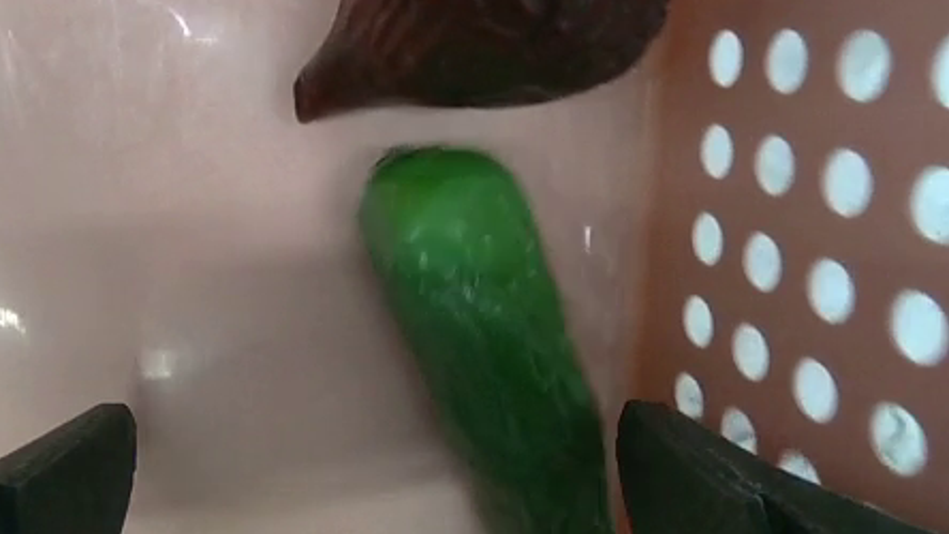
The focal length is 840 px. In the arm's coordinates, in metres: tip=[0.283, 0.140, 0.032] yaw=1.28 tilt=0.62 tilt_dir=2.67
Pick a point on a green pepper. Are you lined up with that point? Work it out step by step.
Green pepper: pixel (445, 221)
Where the gripper would land if lowered vertically: (367, 390)
Gap right in the picture ≈ 0.010 m
Gap up in the picture ≈ 0.037 m
Picture right, in the arm's axes = (cos(yaw), sin(yaw)) = (cos(1.28), sin(1.28)) = (0.287, 0.958)
Picture up, in the arm's axes = (-sin(yaw), cos(yaw)) = (-0.958, 0.287)
Move = gap right × picture right + gap up × picture up = 0.010 × (0.287, 0.958) + 0.037 × (-0.958, 0.287) = (-0.033, 0.020) m
New position = tip + move = (0.283, 0.140) + (-0.033, 0.020) = (0.250, 0.160) m
Length of the move = √((-0.033)² + 0.020²) = 0.039 m
Lined up (within 0.02 m)? 0.039 ≥ 0.02, so no
